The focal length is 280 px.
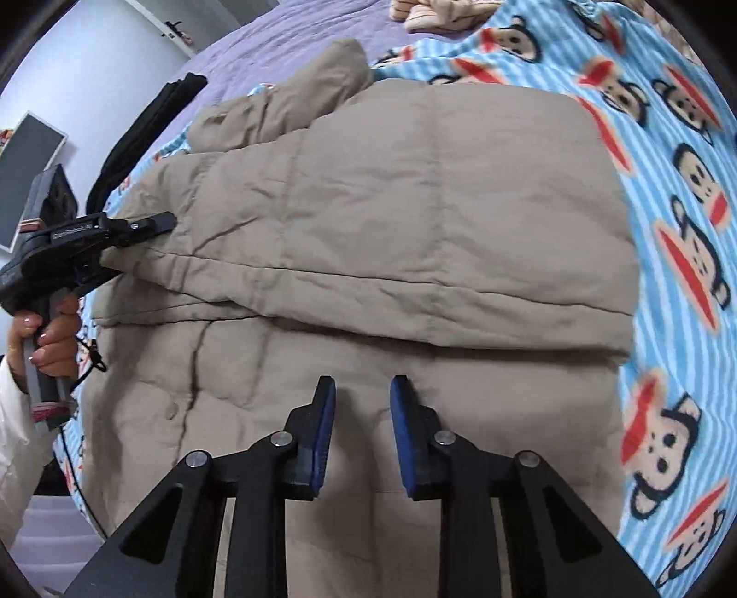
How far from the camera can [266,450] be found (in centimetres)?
7.3

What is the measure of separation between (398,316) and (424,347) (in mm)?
21

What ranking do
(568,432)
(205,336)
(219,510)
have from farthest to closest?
(205,336) → (568,432) → (219,510)

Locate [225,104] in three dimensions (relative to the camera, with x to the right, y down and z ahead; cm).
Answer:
(-16.6, -25.5, 24.3)

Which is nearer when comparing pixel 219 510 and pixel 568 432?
pixel 219 510

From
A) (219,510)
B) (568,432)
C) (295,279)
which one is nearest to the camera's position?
(219,510)

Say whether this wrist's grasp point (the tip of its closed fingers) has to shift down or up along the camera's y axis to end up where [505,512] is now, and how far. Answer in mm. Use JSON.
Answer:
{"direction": "down", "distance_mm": 21}

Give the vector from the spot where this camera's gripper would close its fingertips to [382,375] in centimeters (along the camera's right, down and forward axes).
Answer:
(0.9, -0.7, 0.5)

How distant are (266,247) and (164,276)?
103mm

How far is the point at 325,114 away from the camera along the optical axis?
0.206 meters

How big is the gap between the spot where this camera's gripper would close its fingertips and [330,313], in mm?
40

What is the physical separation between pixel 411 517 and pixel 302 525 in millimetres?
59

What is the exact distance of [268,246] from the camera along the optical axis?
0.156 metres

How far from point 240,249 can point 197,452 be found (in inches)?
5.03

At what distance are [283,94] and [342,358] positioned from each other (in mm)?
265

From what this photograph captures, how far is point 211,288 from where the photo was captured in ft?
0.550

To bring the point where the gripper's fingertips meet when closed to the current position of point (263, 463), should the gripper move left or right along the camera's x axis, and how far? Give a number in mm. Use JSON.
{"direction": "left", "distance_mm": 28}

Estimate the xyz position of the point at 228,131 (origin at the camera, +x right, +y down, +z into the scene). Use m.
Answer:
(-0.142, -0.195, 0.231)

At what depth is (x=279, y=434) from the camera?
80 mm

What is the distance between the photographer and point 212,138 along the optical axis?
23.2cm

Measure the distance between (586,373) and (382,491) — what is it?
0.112 metres

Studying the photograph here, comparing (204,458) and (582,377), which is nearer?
(204,458)

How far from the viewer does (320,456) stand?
0.263ft

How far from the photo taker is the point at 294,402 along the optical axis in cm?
14.5

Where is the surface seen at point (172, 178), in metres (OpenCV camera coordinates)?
(-0.168, -0.120, 0.188)

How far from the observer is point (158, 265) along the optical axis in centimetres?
17.9

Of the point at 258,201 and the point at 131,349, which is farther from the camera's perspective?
the point at 131,349
